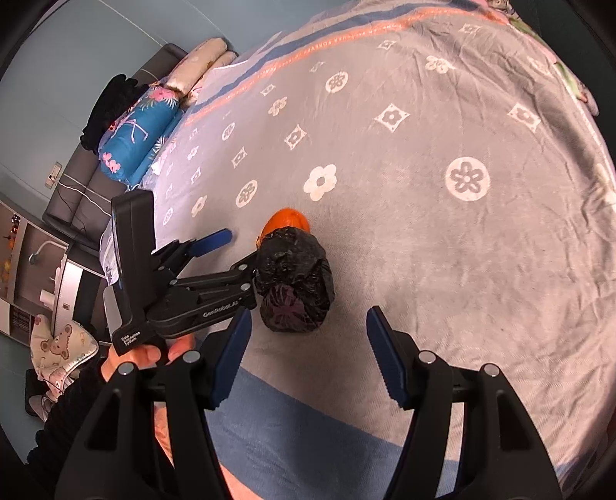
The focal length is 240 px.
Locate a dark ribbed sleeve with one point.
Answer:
(65,415)

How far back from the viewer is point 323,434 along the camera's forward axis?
0.485ft

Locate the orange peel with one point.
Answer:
(287, 221)

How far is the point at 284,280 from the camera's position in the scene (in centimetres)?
17.5

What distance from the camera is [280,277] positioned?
17.6 centimetres

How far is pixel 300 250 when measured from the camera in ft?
0.595

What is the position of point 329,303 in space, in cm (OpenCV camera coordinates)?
(1.6, 4.2, 18.2)

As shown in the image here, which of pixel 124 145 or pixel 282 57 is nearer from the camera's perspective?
pixel 282 57

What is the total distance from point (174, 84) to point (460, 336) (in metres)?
1.711

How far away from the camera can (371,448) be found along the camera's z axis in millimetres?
124

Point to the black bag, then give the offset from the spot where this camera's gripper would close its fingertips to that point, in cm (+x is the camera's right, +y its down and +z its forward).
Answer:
(294, 287), offset (-1.3, -0.9, 4.4)

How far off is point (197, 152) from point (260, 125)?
24.8cm

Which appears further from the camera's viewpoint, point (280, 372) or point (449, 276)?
point (280, 372)

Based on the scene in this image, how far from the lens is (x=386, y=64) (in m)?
0.254

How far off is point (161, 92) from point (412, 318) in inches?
63.36

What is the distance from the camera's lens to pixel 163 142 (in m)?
1.144

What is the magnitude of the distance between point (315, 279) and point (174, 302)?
107 mm

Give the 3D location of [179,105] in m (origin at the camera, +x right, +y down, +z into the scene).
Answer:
(-0.838, -0.933, 1.143)

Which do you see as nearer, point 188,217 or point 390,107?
point 390,107

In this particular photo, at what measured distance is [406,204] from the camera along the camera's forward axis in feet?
0.639
